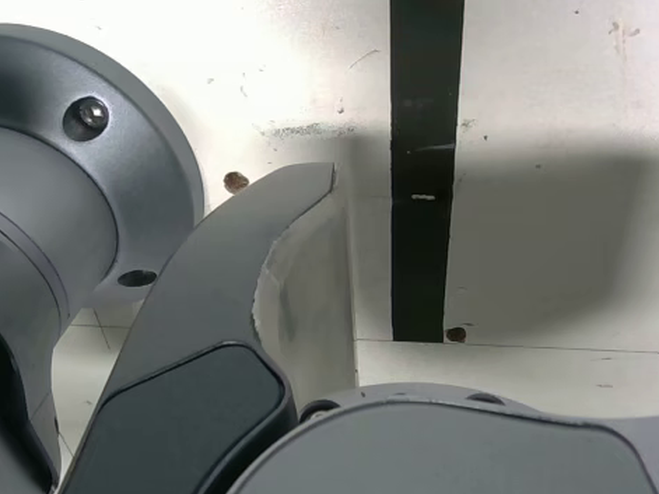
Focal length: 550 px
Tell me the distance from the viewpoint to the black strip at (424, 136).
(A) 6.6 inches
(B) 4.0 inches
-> (A)
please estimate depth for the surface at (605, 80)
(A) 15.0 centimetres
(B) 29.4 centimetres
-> (A)
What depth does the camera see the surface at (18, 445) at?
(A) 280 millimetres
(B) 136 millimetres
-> (B)
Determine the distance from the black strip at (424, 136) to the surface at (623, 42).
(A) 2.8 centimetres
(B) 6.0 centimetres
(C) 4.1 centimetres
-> (B)
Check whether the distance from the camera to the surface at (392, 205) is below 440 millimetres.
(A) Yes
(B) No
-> (A)
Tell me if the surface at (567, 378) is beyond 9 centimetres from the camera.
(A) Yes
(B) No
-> (A)
